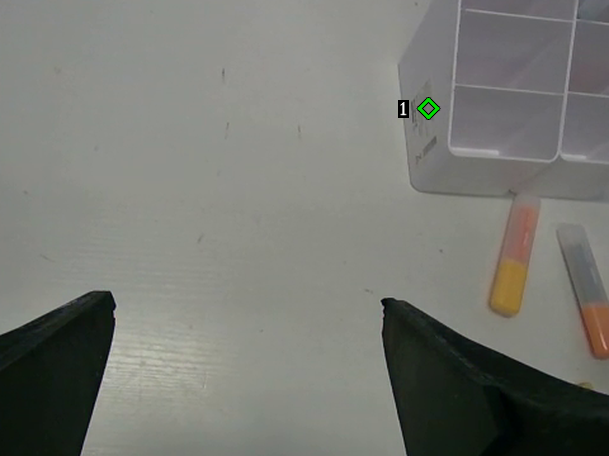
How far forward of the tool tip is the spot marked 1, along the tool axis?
0.27 m
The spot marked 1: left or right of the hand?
right
